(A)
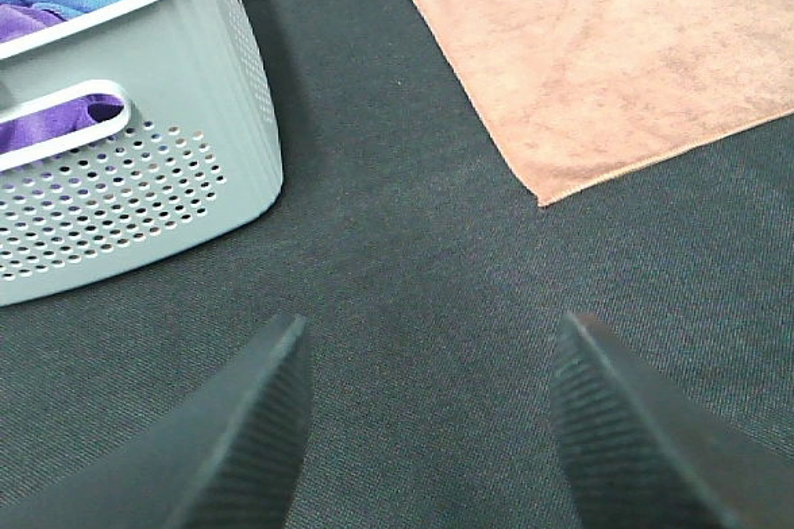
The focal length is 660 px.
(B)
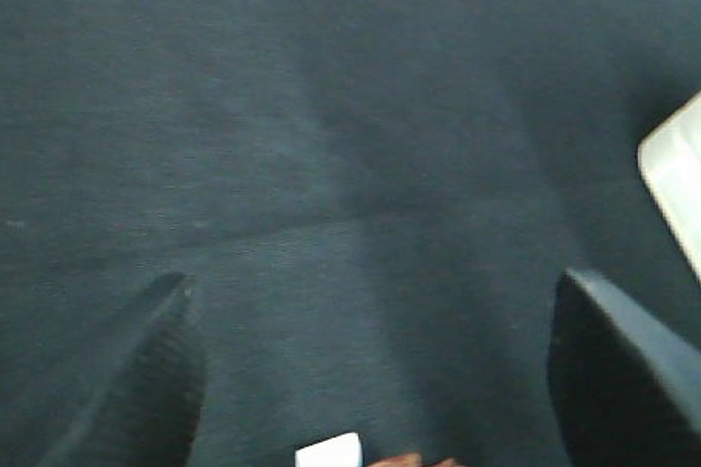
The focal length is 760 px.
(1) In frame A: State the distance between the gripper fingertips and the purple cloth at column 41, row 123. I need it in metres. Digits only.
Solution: 0.311
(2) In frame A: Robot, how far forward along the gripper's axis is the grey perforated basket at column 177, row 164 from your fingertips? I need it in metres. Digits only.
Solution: 0.270
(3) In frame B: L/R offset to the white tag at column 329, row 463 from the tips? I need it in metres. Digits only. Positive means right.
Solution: -0.018
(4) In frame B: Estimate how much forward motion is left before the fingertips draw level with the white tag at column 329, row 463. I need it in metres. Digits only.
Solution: 0.155
